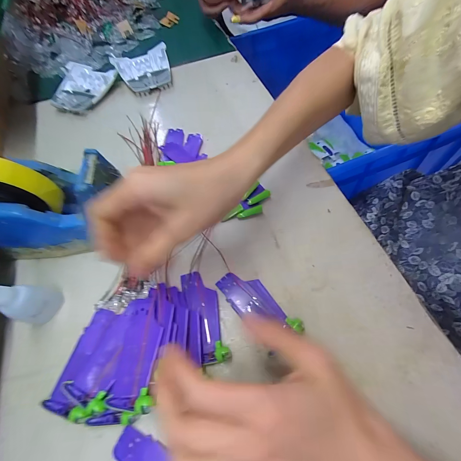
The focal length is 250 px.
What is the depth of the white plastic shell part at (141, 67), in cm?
44.6
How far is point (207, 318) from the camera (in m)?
0.240
